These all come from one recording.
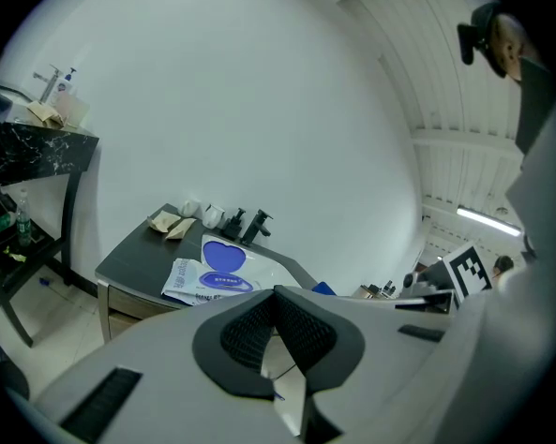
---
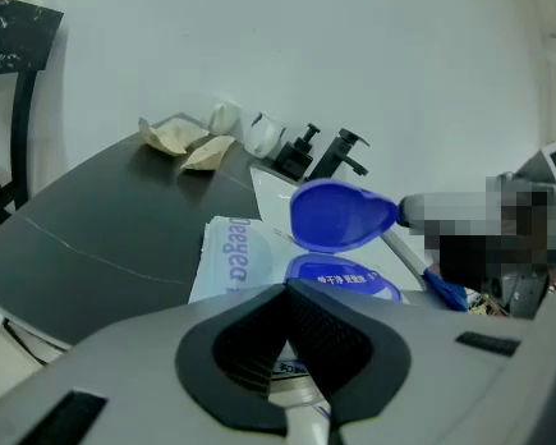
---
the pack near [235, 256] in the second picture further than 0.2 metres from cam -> No
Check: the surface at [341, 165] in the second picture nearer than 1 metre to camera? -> Yes
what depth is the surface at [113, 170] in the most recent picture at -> 0.132 metres or so.
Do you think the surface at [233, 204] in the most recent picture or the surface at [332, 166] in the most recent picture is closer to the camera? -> The surface at [233, 204] in the most recent picture, it seems.
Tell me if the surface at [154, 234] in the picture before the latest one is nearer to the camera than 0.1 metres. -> No
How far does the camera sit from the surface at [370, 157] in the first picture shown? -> About 0.950 metres from the camera.
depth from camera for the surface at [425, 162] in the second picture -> The depth is 0.634 metres.
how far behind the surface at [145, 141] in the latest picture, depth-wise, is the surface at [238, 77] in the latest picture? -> That's about 0.160 metres.
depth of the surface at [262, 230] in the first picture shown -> I'd estimate 0.580 metres.
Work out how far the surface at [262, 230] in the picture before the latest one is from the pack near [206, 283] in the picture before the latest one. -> It's about 0.370 metres.
